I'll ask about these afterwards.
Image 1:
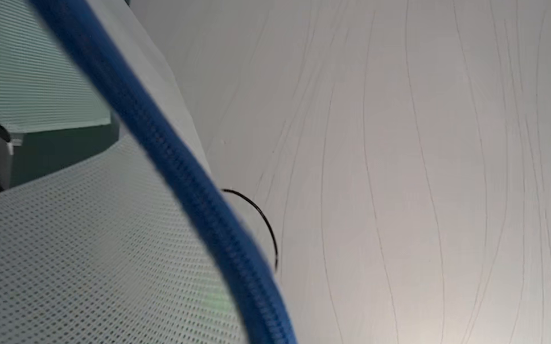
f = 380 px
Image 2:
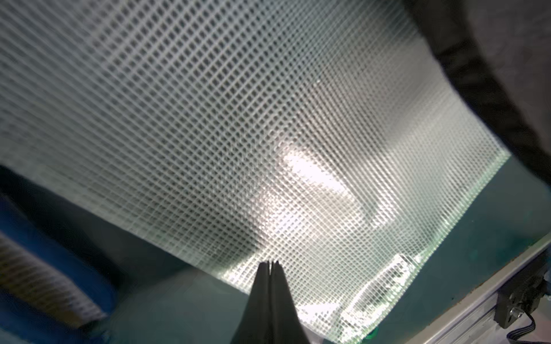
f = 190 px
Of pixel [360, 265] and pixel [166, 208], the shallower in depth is pixel [166, 208].
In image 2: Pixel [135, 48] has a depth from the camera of 6.5 cm.
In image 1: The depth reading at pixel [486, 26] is 62.0 cm.
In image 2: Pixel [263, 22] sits 7.4 cm from the camera.
